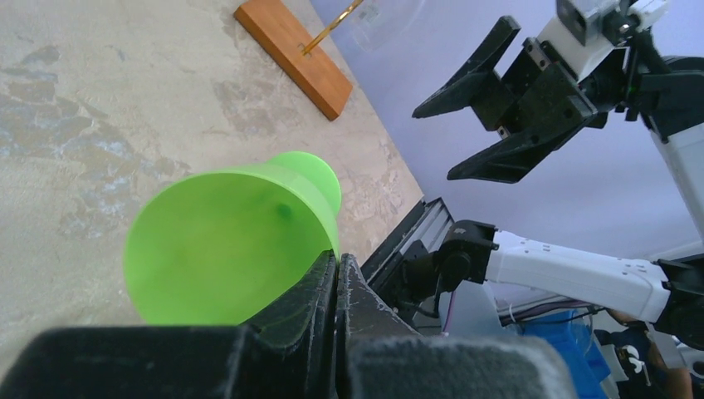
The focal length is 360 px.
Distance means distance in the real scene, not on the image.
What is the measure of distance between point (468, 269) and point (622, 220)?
0.41 meters

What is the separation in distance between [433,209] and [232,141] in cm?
47.9

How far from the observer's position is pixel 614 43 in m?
0.27

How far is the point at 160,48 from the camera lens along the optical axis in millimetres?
386

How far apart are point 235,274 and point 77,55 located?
0.29m

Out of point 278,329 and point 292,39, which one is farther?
point 292,39

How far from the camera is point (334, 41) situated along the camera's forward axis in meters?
0.75

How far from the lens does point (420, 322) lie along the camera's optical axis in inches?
20.93

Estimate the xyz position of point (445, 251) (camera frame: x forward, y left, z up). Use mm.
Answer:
(488, -120, -67)

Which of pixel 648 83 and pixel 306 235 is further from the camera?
pixel 648 83

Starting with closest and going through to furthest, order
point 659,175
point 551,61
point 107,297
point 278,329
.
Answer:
point 278,329 → point 107,297 → point 551,61 → point 659,175

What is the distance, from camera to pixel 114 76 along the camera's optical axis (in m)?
0.33

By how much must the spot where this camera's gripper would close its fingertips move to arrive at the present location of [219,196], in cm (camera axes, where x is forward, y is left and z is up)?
(-0.2, 4.9, 2.7)

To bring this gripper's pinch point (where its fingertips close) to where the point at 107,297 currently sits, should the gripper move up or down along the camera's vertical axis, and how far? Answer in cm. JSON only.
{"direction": "down", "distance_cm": 4.4}

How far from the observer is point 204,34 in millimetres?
450

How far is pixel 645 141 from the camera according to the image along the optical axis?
61.6 centimetres

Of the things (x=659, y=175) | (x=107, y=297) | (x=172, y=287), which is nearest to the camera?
(x=172, y=287)

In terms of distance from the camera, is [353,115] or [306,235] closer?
[306,235]

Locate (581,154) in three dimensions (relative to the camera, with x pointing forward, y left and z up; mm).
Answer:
(666, -422, 91)

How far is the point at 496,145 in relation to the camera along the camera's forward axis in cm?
31.9

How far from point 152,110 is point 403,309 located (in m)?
0.40

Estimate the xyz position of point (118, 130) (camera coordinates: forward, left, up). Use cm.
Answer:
(31.2, 21.2, 6.4)

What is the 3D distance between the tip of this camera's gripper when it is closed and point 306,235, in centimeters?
2.5

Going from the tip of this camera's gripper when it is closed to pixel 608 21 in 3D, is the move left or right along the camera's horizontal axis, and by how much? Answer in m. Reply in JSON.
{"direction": "right", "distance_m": 0.195}

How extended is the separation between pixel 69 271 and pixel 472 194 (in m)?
0.71

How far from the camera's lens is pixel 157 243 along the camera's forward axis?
5.54 inches

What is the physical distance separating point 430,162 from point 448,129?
84mm
